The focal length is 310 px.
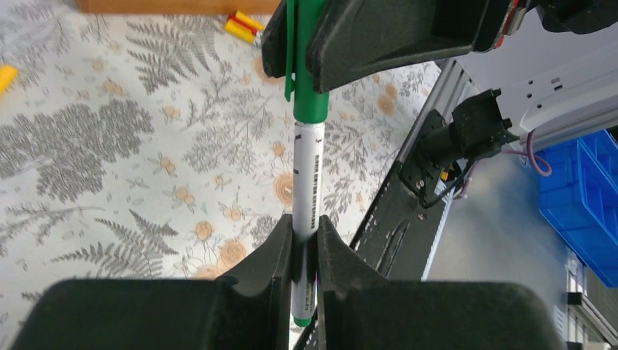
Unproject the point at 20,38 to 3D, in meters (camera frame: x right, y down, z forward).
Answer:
(-0.271, -0.130, 0.292)

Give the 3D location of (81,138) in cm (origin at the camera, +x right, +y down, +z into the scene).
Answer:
(-21.5, -3.6, 29.2)

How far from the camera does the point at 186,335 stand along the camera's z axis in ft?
0.100

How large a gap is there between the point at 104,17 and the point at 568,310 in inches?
37.30

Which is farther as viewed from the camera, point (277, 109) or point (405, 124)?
point (405, 124)

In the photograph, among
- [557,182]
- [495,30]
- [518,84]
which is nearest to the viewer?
[495,30]

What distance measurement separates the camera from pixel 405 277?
444 millimetres

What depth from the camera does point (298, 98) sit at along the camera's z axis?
9.4 cm

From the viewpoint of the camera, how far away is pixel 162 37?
0.367 metres

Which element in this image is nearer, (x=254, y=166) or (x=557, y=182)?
(x=254, y=166)

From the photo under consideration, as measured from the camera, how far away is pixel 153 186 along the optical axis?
0.312 meters

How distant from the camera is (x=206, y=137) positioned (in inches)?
14.08

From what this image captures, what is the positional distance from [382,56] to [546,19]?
0.597 feet

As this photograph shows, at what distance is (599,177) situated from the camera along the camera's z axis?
30.43 inches

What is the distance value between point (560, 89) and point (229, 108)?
40.6 centimetres

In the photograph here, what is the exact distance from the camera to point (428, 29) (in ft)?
0.384

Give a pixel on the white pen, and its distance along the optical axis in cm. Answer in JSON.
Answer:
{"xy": [308, 182], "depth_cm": 10.7}

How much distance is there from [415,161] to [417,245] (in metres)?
0.140

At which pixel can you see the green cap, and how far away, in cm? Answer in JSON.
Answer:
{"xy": [311, 109], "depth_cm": 9.5}
